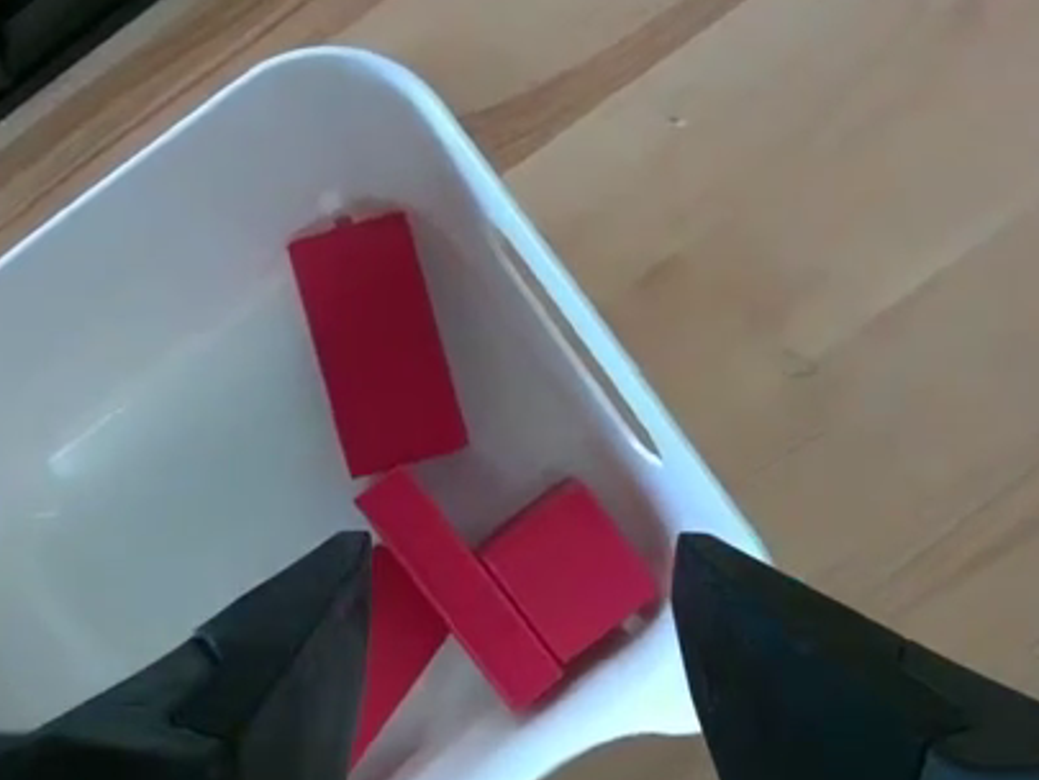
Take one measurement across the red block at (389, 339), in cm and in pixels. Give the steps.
Real size ~ 3.0 cm
Opposite edges: (319, 359), (435, 327)
Apparent size = sqrt((435 - 319)**2 + (359 - 327)**2) = 120 px
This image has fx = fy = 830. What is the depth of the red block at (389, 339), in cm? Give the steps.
Distance from the camera = focal length * real size / apparent size = 830 * 3.0 / 120 = 20.8 cm
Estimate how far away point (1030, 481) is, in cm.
21.6
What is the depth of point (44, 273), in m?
0.157
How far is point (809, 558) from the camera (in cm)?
21.9
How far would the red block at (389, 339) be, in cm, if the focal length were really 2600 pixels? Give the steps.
Distance from the camera = focal length * real size / apparent size = 2600 * 3.0 / 120 = 65.0 cm
